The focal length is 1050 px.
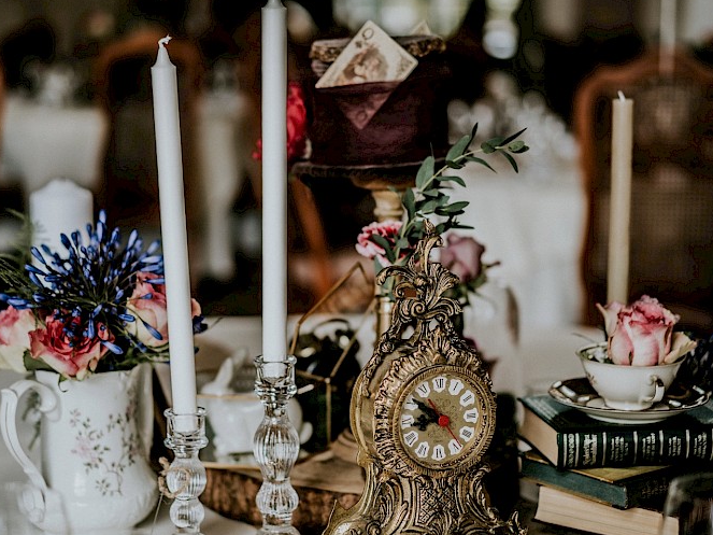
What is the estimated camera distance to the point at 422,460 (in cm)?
76

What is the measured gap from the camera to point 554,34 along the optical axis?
718 centimetres

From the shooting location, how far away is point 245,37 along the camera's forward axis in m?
2.96

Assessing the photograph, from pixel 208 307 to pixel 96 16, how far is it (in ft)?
11.6

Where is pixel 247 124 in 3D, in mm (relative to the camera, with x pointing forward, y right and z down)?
(4000, -415, -546)

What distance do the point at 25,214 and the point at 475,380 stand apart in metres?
0.49

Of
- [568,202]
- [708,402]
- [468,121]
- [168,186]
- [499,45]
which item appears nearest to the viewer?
[168,186]

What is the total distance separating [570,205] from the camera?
284 centimetres

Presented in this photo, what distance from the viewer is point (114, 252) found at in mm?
853

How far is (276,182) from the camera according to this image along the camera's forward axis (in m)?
0.78

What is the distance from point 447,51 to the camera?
3.54 feet

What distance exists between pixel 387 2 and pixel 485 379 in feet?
24.3

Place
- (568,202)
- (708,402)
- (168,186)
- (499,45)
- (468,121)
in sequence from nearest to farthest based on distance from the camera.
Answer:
(168,186), (708,402), (568,202), (468,121), (499,45)

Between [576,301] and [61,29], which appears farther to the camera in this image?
[61,29]

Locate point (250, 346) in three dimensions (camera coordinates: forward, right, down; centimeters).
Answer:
(123, -13, 9)

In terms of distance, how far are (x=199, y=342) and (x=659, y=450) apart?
48 cm

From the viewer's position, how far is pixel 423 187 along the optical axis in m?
0.81

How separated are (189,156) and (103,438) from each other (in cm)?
302

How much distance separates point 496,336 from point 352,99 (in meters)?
0.34

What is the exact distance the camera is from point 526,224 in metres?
2.88

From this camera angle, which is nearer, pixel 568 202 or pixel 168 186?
pixel 168 186

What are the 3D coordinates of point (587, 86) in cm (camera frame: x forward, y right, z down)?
(252, 55, -43)

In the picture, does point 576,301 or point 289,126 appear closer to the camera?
point 289,126
